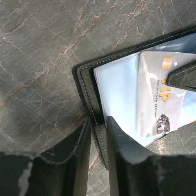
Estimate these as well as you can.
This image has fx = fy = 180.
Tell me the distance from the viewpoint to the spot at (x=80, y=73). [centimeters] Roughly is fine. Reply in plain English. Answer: Maybe 14 centimetres.
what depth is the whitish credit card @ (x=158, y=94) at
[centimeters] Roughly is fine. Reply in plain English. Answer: The camera is 17 centimetres from the whitish credit card @ (x=158, y=94).
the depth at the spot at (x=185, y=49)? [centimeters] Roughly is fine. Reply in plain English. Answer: About 17 centimetres.
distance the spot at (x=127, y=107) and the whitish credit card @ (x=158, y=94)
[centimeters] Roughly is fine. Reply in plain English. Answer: ~4 centimetres
